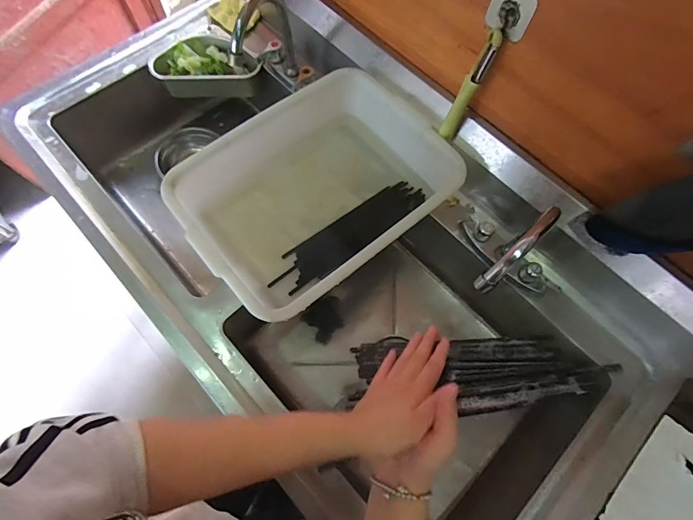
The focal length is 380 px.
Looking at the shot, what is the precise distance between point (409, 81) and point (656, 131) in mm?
361

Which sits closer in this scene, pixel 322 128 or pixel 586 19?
pixel 586 19

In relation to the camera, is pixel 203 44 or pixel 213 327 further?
pixel 203 44

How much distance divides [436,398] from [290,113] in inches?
19.95

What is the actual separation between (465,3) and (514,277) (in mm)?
414

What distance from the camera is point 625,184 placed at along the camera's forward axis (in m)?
0.501

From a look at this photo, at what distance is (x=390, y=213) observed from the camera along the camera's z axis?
66.5 cm

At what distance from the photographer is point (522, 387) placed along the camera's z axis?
34.6cm

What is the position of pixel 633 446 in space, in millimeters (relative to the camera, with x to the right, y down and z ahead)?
(413, 269, 541)

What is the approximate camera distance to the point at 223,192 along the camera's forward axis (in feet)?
2.035

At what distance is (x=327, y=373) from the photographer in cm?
77.1

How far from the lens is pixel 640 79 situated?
418 mm

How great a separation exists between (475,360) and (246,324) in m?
0.437

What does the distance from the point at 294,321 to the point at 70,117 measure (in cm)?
58.3

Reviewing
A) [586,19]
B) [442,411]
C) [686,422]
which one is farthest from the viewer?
[686,422]

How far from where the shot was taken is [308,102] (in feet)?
2.120

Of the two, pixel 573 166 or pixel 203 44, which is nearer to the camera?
pixel 573 166

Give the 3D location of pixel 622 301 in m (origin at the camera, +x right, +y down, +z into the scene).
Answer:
(0.455, 0.068, 0.620)

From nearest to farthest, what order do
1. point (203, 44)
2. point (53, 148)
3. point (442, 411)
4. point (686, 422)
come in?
1. point (442, 411)
2. point (686, 422)
3. point (53, 148)
4. point (203, 44)

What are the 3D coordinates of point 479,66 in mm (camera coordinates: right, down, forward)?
(183, -265, 514)

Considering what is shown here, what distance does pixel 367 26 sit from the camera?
0.643 metres

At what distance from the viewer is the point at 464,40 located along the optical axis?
0.545 m

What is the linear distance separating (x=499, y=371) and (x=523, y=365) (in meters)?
0.023
